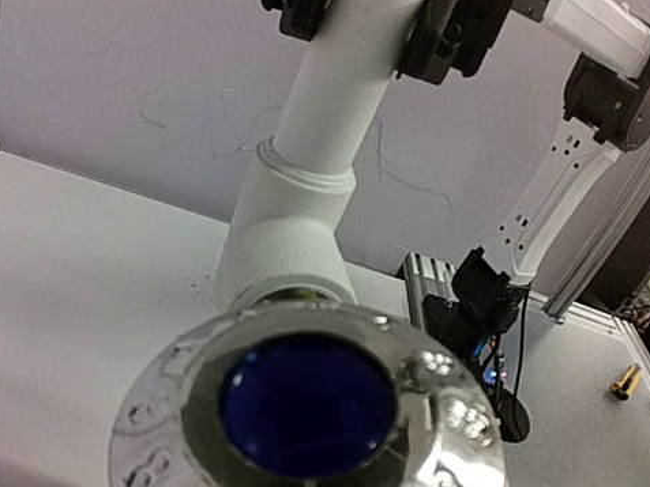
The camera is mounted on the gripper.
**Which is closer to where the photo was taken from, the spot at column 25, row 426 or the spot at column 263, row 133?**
the spot at column 25, row 426

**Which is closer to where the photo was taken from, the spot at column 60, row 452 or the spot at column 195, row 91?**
the spot at column 60, row 452

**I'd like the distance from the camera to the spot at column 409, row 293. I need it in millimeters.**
roughly 703 mm

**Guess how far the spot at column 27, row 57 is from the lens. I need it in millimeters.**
roughly 579 mm

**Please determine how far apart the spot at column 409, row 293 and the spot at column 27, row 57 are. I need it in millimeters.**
roughly 705 mm

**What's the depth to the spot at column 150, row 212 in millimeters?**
roughly 645 mm

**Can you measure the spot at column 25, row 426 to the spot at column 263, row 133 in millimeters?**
roughly 486 mm

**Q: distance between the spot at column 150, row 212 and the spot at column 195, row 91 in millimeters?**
roughly 187 mm

